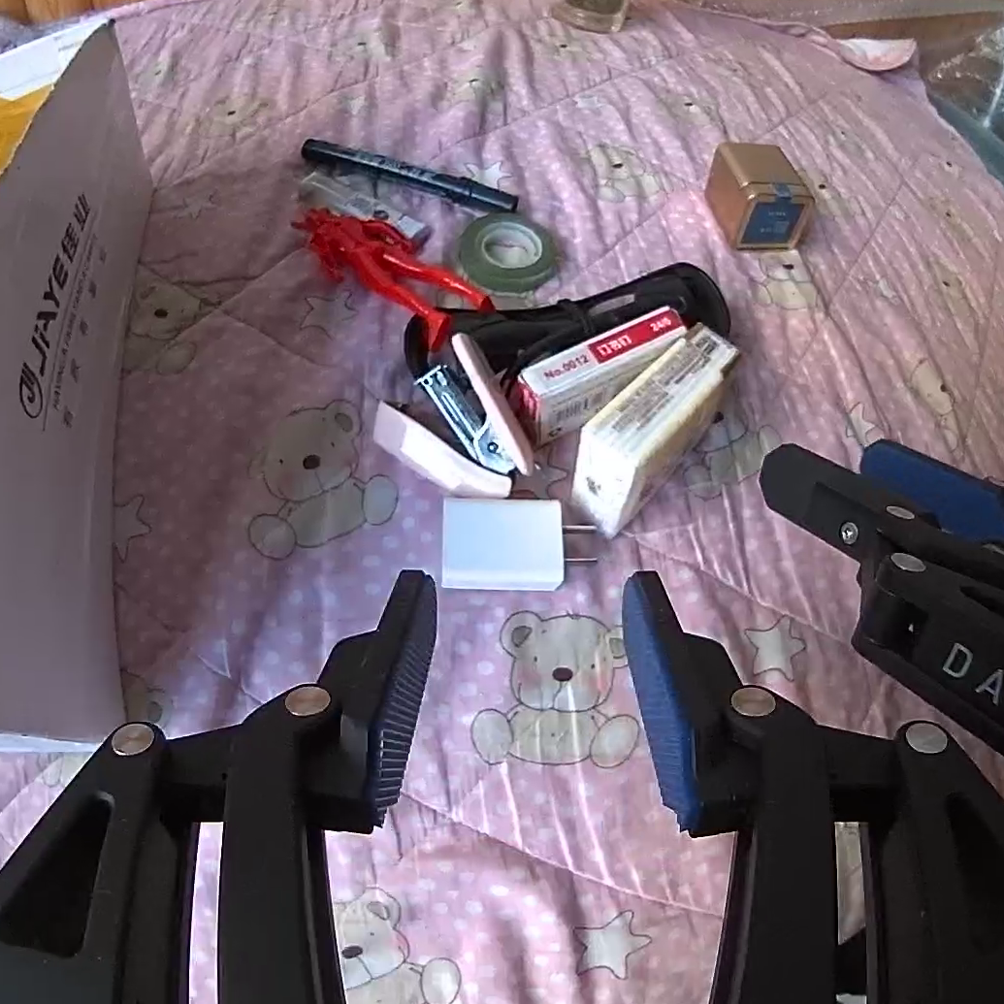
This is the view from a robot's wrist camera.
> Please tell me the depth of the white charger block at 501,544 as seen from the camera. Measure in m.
~0.205 m.
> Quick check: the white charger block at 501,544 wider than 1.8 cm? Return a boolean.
True
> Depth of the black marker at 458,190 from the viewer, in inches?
~12.1 in.
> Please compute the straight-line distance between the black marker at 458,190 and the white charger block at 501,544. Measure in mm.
~200 mm.
